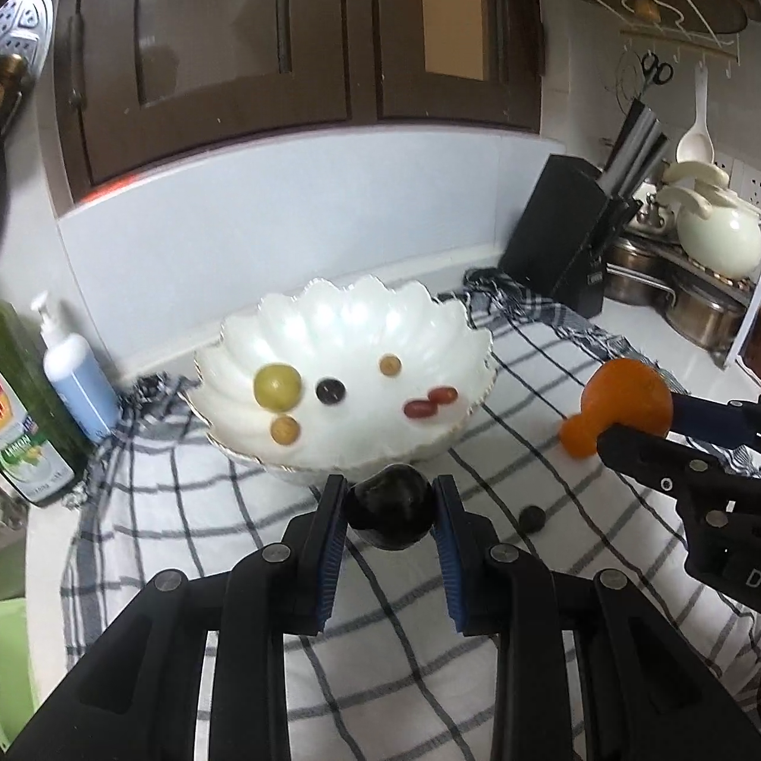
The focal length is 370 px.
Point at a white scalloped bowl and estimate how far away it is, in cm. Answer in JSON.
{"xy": [329, 330], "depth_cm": 42.6}
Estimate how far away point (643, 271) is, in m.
0.476
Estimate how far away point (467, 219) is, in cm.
50.4
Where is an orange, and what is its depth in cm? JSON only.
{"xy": [626, 392], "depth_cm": 12.4}
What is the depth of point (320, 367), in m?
0.401
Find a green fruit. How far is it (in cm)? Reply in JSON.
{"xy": [276, 386], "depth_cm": 32.3}
